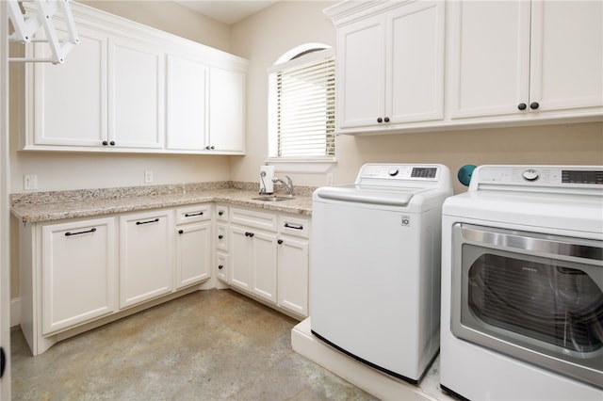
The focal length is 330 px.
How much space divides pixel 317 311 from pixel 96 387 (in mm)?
1323

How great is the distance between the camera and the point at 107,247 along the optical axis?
243cm

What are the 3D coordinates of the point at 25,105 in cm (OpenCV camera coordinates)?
(-189, -65, 223)

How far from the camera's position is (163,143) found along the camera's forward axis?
3.01 meters

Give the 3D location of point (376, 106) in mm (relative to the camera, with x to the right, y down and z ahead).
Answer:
(523, -654, 2275)

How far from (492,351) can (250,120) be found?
10.3 feet

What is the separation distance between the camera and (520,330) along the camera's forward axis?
1326 millimetres

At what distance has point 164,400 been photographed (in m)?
1.76

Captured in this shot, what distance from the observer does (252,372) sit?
2.01m

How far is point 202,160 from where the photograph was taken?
3.70 m

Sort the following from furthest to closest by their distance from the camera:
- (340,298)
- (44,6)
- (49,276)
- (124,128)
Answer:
(124,128) → (49,276) → (340,298) → (44,6)

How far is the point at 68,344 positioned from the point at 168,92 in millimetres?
2167

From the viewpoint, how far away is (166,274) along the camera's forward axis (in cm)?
283

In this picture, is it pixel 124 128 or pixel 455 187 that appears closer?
pixel 455 187

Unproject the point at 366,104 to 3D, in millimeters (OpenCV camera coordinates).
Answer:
(466, -681, 2322)

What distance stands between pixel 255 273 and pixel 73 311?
4.35ft

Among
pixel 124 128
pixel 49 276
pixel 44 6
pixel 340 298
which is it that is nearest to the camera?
pixel 44 6

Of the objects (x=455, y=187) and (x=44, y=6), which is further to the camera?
(x=455, y=187)

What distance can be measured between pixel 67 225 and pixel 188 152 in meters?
1.29

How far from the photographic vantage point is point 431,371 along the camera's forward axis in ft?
5.52

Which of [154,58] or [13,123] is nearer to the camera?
[13,123]

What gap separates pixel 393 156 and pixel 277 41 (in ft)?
5.94

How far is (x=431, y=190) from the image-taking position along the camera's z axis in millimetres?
1844
